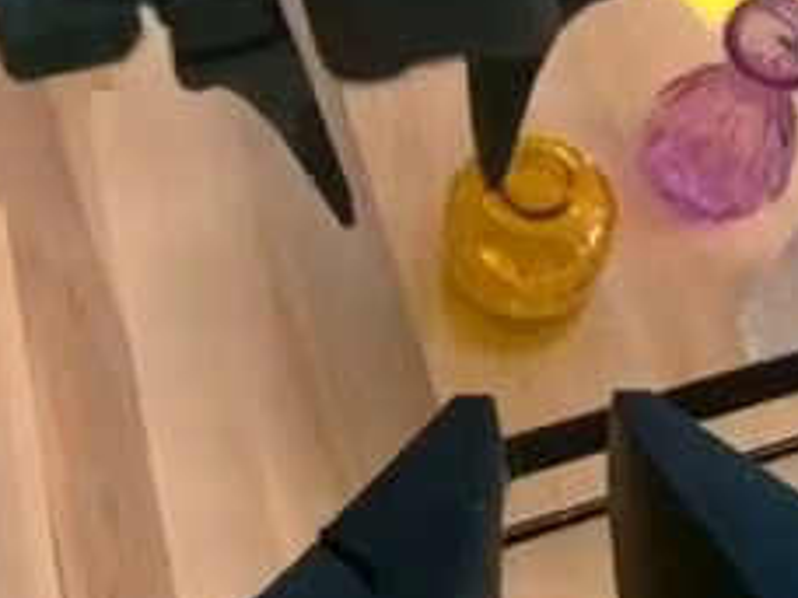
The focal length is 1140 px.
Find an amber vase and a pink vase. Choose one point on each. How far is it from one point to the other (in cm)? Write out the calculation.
Amber vase: pixel (526, 229), depth ≈ 37.6 cm
Pink vase: pixel (715, 134), depth ≈ 41.8 cm
Offset in the image plane ≈ 8.1 cm
Depth offset = 41.8 − 37.6 = 4.2 cm
Straight-line distance = √(offset in the image plane² + depth offset²) = √(8.1² + 4.2²) = 9.1 cm
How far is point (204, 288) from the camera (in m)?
0.499
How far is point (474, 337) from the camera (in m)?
0.449
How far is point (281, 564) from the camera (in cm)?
45.5
